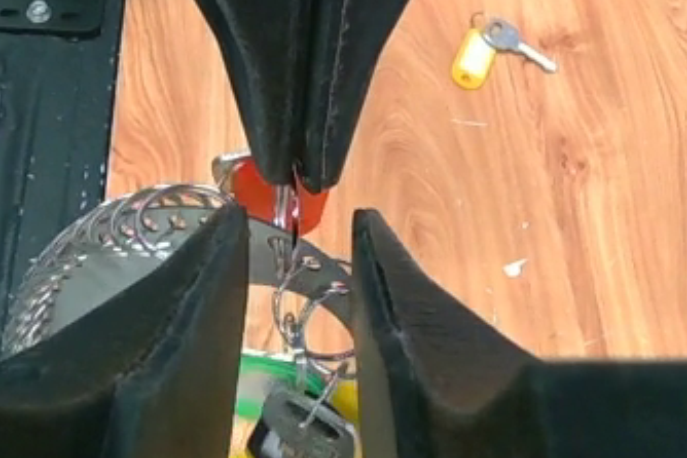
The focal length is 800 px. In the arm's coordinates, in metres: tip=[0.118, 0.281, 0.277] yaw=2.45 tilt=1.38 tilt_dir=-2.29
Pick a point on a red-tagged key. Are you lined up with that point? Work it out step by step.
Red-tagged key: pixel (243, 183)
Where the gripper would land if lowered straight down: (219, 438)
Gap right in the image: about -0.010 m, ignoring height (the point only appears right of the landing spot because of the viewpoint)
Gap up in the image: about 0.012 m
Image right, in the arm's axes = (cos(yaw), sin(yaw)) = (cos(2.45), sin(2.45)) = (-0.770, 0.638)
Image up, in the arm's axes = (-sin(yaw), cos(yaw)) = (-0.638, -0.770)
Move = gap right * image right + gap up * image up = -0.010 * (-0.770, 0.638) + 0.012 * (-0.638, -0.770) = (0.000, -0.016) m
Goal = tip + move = (0.118, 0.281) + (0.000, -0.016) = (0.118, 0.265) m
Distance to move = sqrt(0.000^2 + (-0.016)^2) = 0.016 m
Lined up (within 0.02 m)? 0.016 < 0.02, so yes
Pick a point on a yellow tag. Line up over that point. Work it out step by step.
Yellow tag: pixel (476, 56)
Where the gripper would land if lowered straight down: (219, 438)
Gap right in the image: about 0.147 m
Gap up in the image: about 0.235 m
Image right, in the arm's axes = (cos(yaw), sin(yaw)) = (cos(2.45), sin(2.45)) = (-0.770, 0.638)
Image up, in the arm's axes = (-sin(yaw), cos(yaw)) = (-0.638, -0.770)
Move = gap right * image right + gap up * image up = 0.147 * (-0.770, 0.638) + 0.235 * (-0.638, -0.770) = (-0.263, -0.087) m
Goal = tip + move = (0.118, 0.281) + (-0.263, -0.087) = (-0.145, 0.194) m
Distance to move = sqrt((-0.263)^2 + (-0.087)^2) = 0.277 m
Already lined up (within 0.02 m)? 0.277 >= 0.02, so no
